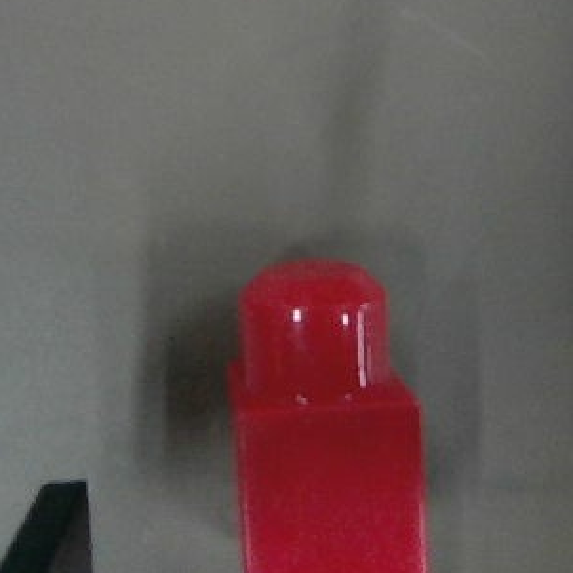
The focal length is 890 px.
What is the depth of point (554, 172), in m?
0.179
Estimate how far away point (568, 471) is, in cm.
18.5
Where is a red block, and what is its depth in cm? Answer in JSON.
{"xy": [326, 414], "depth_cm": 14.6}
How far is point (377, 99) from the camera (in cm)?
17.3
